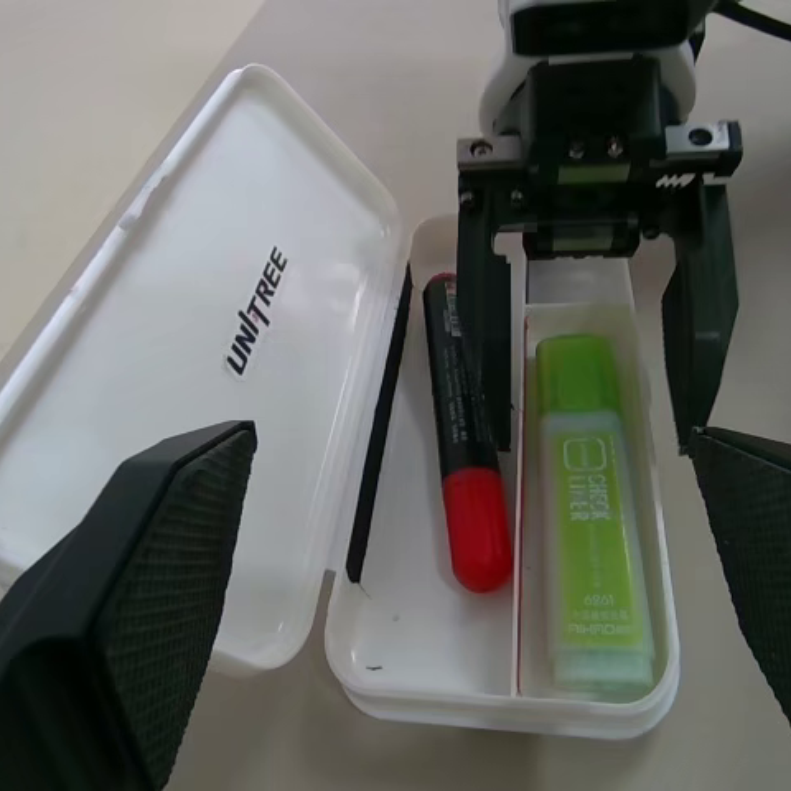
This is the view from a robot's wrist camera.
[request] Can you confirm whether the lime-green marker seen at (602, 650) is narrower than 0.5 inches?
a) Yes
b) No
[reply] b) No
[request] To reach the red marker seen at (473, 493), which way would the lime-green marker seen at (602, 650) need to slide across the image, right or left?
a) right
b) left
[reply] b) left
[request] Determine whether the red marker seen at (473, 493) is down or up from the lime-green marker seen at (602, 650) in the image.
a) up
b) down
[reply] a) up
